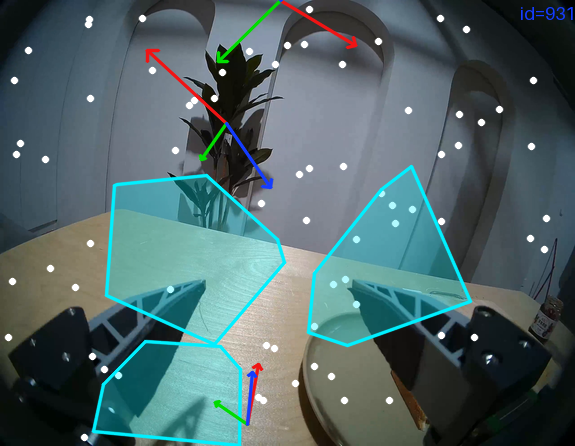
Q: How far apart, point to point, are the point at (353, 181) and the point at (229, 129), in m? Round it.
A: About 1.0 m, straight-line.
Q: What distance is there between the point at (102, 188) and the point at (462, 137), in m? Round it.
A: That's roughly 3.2 m.
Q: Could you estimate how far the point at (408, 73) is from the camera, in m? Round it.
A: Roughly 1.4 m.
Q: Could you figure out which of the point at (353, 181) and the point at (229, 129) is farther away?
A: I think the point at (353, 181).
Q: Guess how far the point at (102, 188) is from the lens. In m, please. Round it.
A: 1.7 m or so.
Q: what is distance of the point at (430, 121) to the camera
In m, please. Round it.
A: Looks like 1.4 m.
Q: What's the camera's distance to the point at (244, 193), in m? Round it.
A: 1.6 m, roughly.
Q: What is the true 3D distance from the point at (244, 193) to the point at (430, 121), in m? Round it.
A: Somewhere around 1.5 m.
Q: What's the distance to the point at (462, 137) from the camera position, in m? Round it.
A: Roughly 1.6 m.
